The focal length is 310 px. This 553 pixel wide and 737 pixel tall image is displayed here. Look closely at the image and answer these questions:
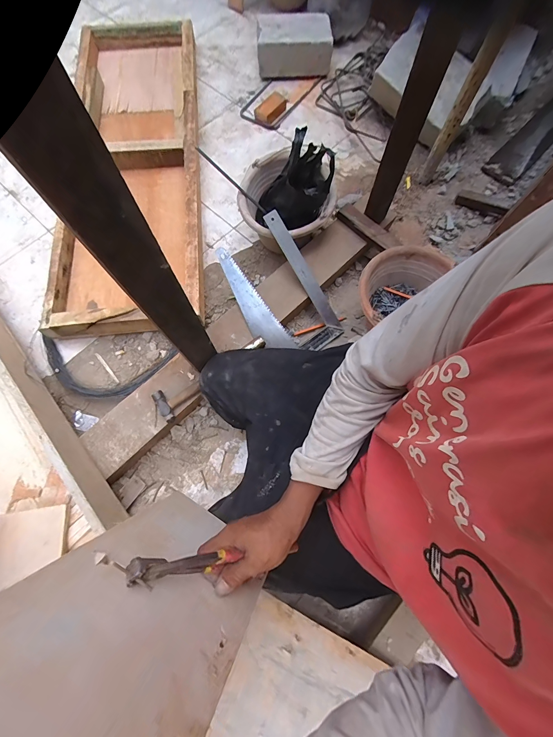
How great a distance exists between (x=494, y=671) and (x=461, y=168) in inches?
51.71

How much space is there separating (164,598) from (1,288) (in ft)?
3.23

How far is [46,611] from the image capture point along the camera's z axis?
10.14 inches

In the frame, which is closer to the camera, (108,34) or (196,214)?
(196,214)

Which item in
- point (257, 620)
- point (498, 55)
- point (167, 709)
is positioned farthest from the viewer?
point (498, 55)

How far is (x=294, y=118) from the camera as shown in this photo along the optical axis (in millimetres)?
1121

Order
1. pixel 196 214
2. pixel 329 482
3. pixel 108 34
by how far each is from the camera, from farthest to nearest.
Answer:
1. pixel 108 34
2. pixel 196 214
3. pixel 329 482

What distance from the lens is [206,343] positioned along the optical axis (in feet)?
2.08

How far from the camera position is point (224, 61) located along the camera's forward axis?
121.1 cm

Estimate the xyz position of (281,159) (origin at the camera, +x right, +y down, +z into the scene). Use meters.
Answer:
(0.013, -0.552, 0.822)

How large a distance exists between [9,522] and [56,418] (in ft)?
0.66

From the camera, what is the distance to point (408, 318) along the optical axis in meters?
0.31

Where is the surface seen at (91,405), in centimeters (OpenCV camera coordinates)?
(-47.2, 9.3, 79.1)

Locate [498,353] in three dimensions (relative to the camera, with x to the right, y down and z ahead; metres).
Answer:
(0.145, -0.010, 0.202)

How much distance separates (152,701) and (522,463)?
32.2 centimetres

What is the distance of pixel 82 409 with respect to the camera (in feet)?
2.58

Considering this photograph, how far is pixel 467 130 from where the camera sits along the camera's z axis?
106.3 centimetres

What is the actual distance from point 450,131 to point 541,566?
1.09 metres

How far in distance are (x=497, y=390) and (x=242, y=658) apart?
55.3 cm

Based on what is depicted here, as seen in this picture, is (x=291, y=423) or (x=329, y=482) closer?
(x=329, y=482)

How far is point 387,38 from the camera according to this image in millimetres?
1276

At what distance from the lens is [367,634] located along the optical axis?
634 mm

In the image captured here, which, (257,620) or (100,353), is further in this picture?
(100,353)
